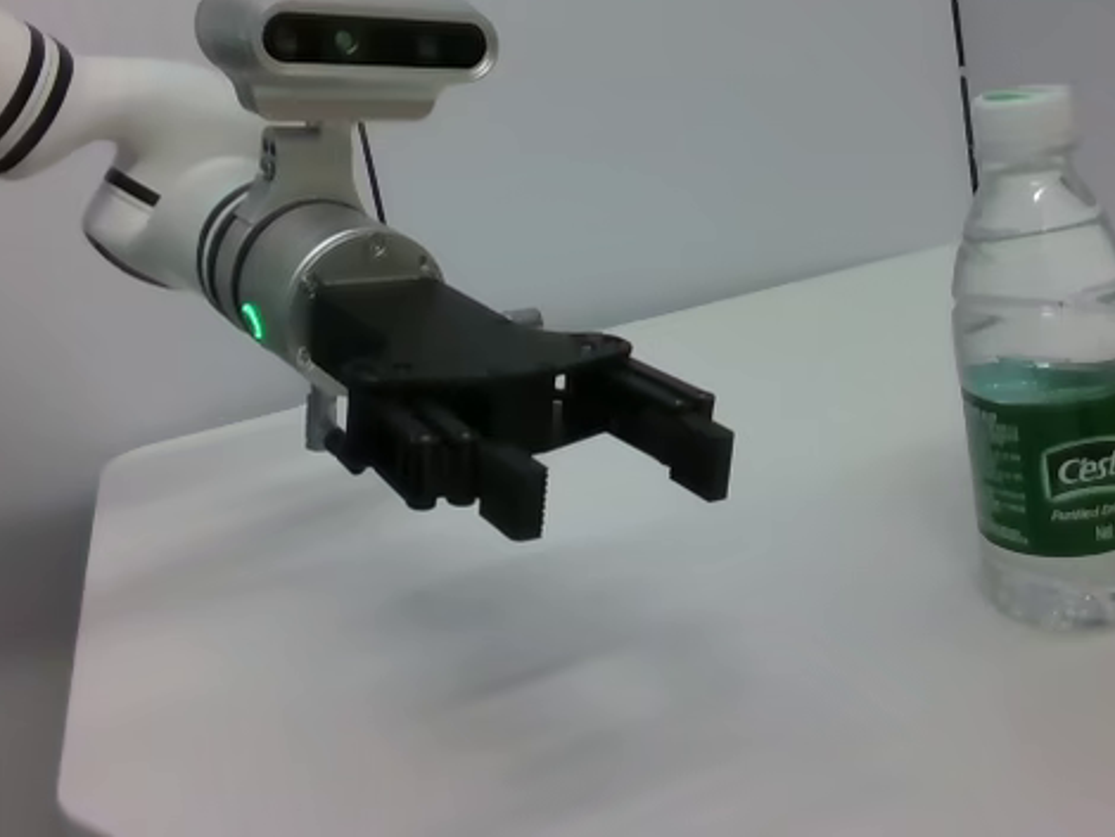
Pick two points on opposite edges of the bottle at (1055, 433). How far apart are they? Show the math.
Physical size: about 17.8 cm
Edges: (1028, 89), (1071, 628)
Apparent size = sqrt((1071 - 1028)^2 + (628 - 89)^2) = 541 px
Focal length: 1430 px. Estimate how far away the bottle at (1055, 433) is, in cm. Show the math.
Distance = focal length * physical size / apparent size = 1430 * 17.8 / 541 = 47.0 cm
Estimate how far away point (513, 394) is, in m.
0.40
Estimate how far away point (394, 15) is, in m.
0.47
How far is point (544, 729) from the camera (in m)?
0.48
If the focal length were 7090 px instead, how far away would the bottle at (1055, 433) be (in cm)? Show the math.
Distance = focal length * physical size / apparent size = 7090 * 17.8 / 541 = 233.3 cm
